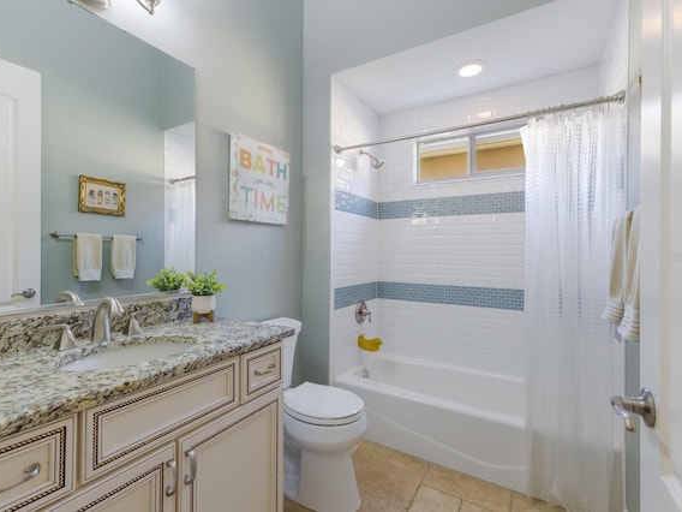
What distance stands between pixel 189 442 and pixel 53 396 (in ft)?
1.31

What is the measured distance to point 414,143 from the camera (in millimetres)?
2816

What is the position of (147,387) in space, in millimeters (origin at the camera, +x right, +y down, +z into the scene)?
(-504, 341, 860)

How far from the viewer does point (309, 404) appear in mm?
1713

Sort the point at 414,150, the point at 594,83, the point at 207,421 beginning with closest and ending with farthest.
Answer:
the point at 207,421, the point at 594,83, the point at 414,150

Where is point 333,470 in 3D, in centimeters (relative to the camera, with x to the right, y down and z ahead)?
(-4, 104, 165)

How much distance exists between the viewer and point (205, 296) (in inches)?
58.8

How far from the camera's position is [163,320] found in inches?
58.0

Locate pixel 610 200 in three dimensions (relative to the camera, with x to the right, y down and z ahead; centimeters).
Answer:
(125, -26, 163)

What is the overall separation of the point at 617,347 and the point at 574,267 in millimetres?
404

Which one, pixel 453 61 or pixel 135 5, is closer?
pixel 135 5

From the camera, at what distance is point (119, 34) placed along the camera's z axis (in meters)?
1.34

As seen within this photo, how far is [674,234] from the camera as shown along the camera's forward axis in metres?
0.56

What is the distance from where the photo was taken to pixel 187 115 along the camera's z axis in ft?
5.24

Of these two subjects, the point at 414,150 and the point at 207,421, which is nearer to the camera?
the point at 207,421

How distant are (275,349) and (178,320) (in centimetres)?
54

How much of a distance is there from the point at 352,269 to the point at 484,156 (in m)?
1.32

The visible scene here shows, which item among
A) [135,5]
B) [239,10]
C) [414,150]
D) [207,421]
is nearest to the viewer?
[207,421]

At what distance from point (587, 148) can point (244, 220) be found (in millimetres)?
1791

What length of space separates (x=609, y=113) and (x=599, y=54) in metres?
0.74

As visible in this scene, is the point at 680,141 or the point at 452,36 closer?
the point at 680,141

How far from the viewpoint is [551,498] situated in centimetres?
172

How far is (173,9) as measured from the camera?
154cm
